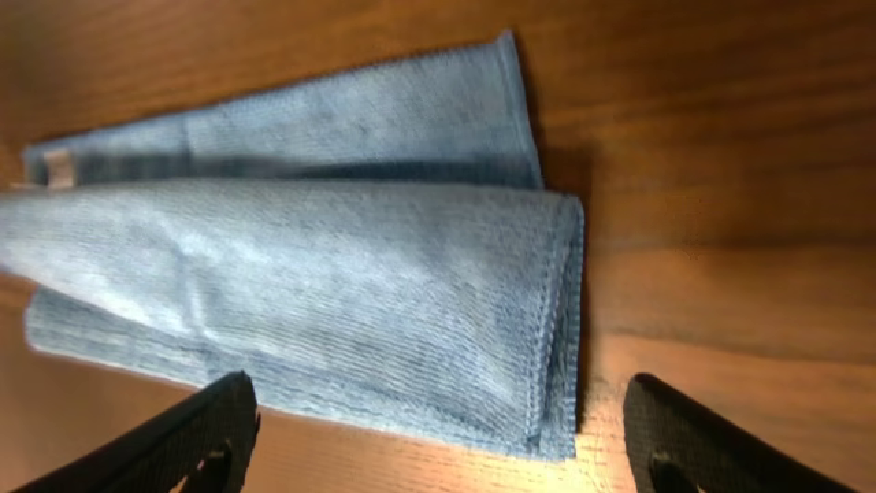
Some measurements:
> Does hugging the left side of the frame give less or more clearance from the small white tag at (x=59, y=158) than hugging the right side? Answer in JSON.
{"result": "less"}
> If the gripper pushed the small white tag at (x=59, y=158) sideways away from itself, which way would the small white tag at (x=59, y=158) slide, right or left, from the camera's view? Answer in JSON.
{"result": "left"}
